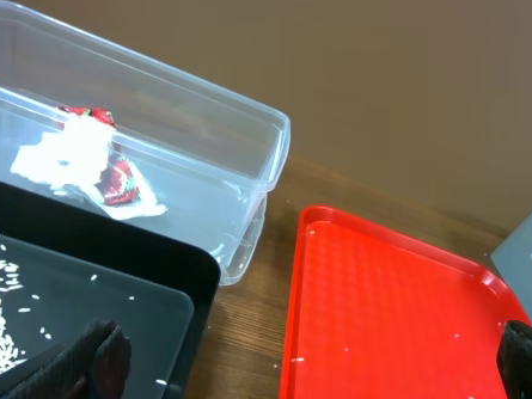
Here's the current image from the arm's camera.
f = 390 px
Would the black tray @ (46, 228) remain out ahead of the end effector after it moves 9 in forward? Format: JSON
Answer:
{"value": false}
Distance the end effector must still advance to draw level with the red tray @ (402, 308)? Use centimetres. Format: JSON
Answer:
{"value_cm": 24.1}
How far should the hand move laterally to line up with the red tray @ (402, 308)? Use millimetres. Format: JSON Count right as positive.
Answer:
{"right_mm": 92}
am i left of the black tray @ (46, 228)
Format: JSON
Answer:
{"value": false}
